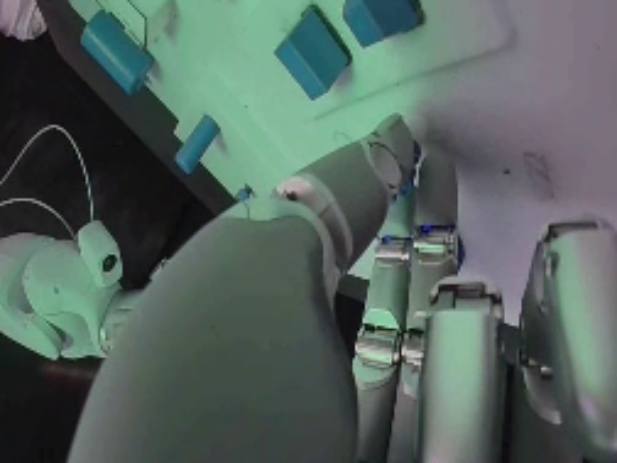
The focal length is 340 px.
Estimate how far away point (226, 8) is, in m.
0.142
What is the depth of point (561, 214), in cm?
11.4
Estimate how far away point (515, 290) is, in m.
0.178
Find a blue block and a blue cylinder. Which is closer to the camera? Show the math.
Blue block: pixel (312, 55), depth ≈ 10.7 cm
Blue cylinder: pixel (189, 155), depth ≈ 22.9 cm
Compare the depths: 10.7 < 22.9
Closer to the camera: blue block
